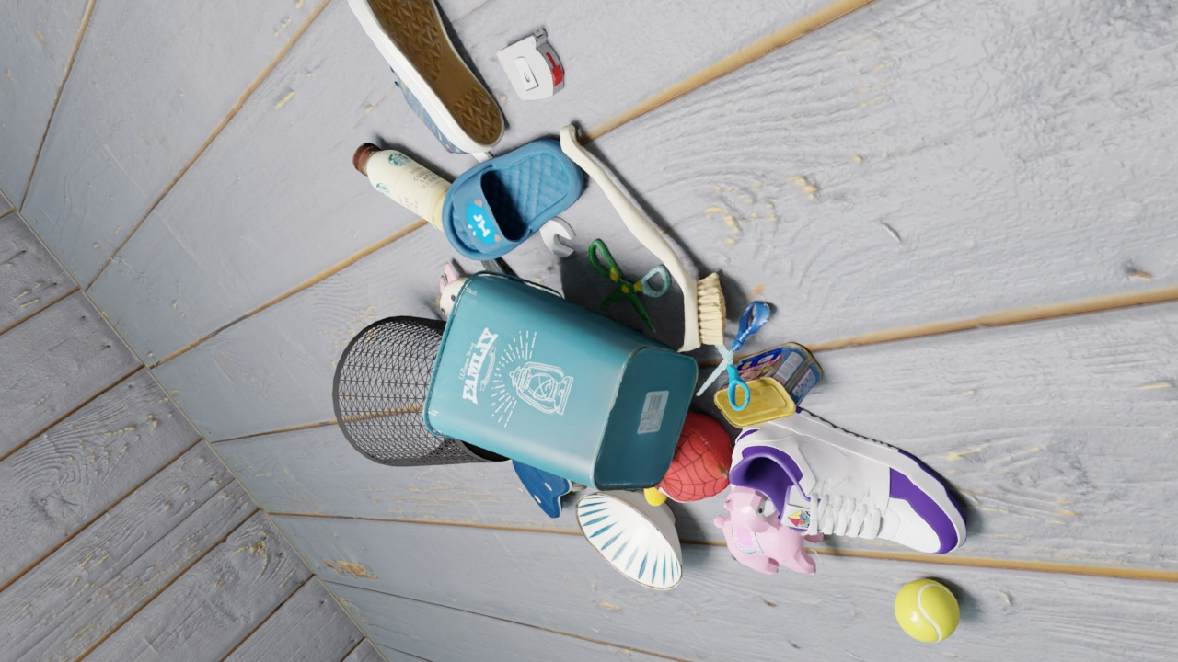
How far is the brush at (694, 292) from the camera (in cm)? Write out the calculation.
Edges: (570, 123), (701, 346)
Physical span across the line of sight ≈ 26.0 cm
Apparent span = √((701 - 570)² + (346 - 123)²) = 259 px
Focal length ≈ 840 px
Depth = focal length · physical span / apparent span = 840 · 26.0 / 259 = 84.3 cm
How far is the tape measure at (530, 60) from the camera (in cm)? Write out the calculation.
Edges: (520, 39), (550, 97)
Physical span across the line of sight ≈ 6.4 cm
Apparent span = √((550 - 520)² + (97 - 39)²) = 65 px
Depth = focal length · physical span / apparent span = 840 · 6.4 / 65 = 82.7 cm
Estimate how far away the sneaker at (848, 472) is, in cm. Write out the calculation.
Edges: (734, 444), (965, 538)
Physical span across the line of sight ≈ 25.3 cm
Apparent span = √((965 - 734)² + (538 - 444)²) = 249 px
Depth = focal length · physical span / apparent span = 840 · 25.3 / 249 = 85.3 cm
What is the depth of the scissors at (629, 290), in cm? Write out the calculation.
Edges: (587, 252), (670, 287)
Physical span across the line of sight ≈ 10.1 cm
Apparent span = √((670 - 587)² + (287 - 252)²) = 90 px
Depth = focal length · physical span / apparent span = 840 · 10.1 / 90 = 94.3 cm
